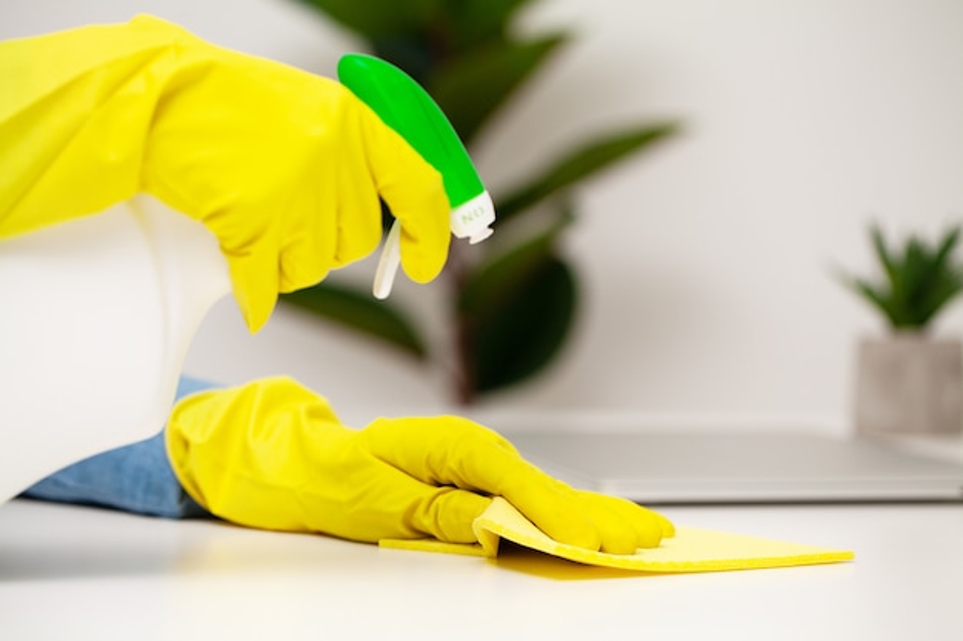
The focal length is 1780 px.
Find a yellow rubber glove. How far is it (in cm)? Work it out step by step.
Position in the image: (374, 475)
Edge pixels: (166, 434), (669, 526)
Span in the image = sqrt((669 - 166)^2 + (526 - 434)^2) = 511 px
Actual span ≈ 24.2 cm
Distance = focal length * actual span / span in the image = 1780 * 24.2 / 511 = 84.3 cm
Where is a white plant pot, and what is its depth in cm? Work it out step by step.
Position in the image: (909, 385)
Edge pixels: (856, 388), (962, 381)
Span in the image = sqrt((962 - 856)^2 + (388 - 381)^2) = 106 px
Actual span ≈ 8.6 cm
Distance = focal length * actual span / span in the image = 1780 * 8.6 / 106 = 144.4 cm
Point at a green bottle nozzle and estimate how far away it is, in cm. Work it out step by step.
Position in the image: (428, 143)
Edge pixels: (373, 57), (456, 235)
Span in the image = sqrt((456 - 373)^2 + (235 - 57)^2) = 196 px
Actual span ≈ 8.4 cm
Distance = focal length * actual span / span in the image = 1780 * 8.4 / 196 = 76.3 cm
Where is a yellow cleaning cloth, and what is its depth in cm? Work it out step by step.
Position in the image: (643, 561)
Edge pixels: (380, 543), (851, 557)
Span in the image = sqrt((851 - 380)^2 + (557 - 543)^2) = 471 px
Actual span ≈ 21.1 cm
Distance = focal length * actual span / span in the image = 1780 * 21.1 / 471 = 79.7 cm
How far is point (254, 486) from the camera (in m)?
0.871
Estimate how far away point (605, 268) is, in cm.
194.2
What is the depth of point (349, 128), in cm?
72.2
